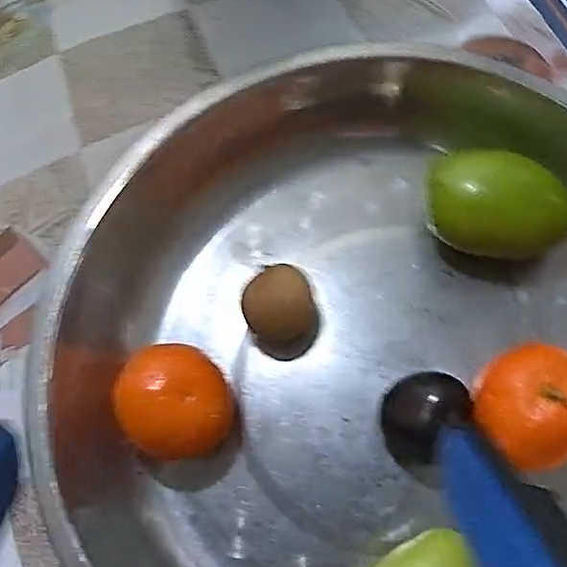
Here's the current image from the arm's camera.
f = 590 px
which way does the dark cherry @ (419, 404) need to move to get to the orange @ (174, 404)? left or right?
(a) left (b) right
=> a
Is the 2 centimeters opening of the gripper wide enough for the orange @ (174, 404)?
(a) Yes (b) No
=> b
